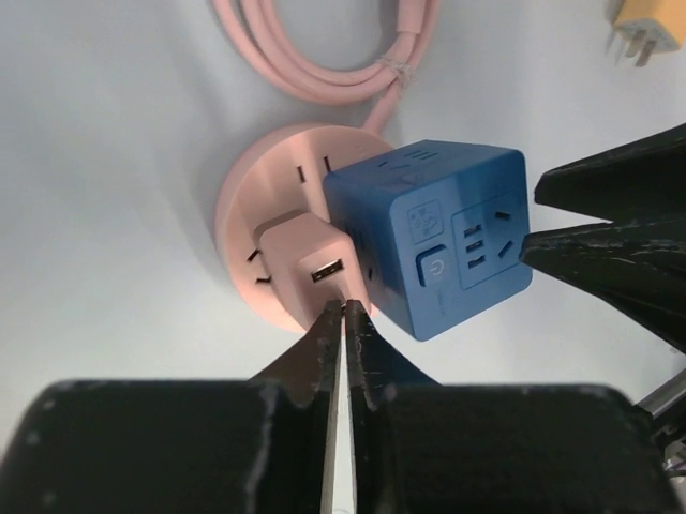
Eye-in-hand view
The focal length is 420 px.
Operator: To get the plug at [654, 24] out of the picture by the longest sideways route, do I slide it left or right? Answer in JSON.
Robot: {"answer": "left"}
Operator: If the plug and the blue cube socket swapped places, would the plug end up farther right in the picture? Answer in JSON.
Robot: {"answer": "no"}
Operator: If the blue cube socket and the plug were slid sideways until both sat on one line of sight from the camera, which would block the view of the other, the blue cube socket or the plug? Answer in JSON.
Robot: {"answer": "the blue cube socket"}
